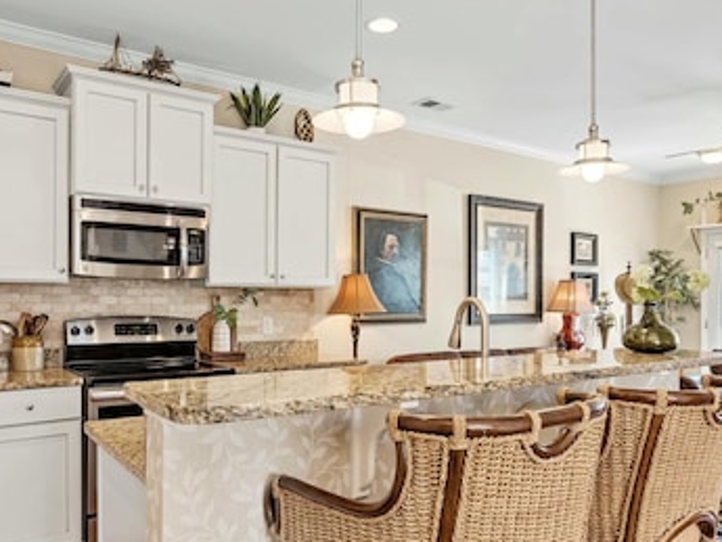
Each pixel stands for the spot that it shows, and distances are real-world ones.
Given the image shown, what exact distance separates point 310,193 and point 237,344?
1.09 m

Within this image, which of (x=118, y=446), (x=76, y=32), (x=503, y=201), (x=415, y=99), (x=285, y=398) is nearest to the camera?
(x=285, y=398)

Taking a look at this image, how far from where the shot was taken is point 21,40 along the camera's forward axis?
3355 millimetres

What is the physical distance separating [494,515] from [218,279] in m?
2.84

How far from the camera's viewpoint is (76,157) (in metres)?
3.19

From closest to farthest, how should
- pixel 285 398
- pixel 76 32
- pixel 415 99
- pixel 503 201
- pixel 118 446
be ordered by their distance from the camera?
pixel 285 398 < pixel 118 446 < pixel 76 32 < pixel 415 99 < pixel 503 201

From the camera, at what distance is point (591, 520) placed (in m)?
1.60

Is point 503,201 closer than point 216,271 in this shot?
No

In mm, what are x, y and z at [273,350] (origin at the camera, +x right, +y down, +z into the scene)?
(-596, 541, 4184)

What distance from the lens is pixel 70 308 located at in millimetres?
3463

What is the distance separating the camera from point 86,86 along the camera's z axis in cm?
321

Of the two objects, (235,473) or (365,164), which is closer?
(235,473)

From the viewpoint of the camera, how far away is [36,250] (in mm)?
3138

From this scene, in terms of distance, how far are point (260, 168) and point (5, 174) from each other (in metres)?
1.42

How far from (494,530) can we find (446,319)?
13.6 feet

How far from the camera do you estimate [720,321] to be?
6.80 metres

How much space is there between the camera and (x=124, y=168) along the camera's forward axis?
332 cm

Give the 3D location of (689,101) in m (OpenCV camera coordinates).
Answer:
(2.37, -1.22, 4.61)

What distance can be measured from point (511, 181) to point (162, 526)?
5.07 meters

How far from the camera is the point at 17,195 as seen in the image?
309 cm

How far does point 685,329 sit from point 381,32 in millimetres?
5511

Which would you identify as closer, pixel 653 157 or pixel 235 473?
pixel 235 473

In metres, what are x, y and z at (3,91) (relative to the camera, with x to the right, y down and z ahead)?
(-1.75, -0.87, 3.04)
